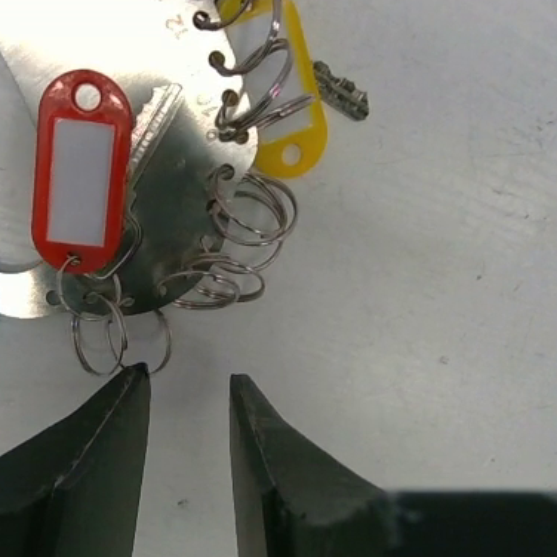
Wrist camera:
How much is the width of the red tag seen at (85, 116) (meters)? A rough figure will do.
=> 0.02 m
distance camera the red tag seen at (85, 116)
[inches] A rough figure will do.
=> 5 in
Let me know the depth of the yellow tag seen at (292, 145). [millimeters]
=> 158 mm
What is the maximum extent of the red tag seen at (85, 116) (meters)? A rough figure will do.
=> 0.05 m
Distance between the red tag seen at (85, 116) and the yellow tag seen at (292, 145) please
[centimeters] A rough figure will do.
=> 6 cm
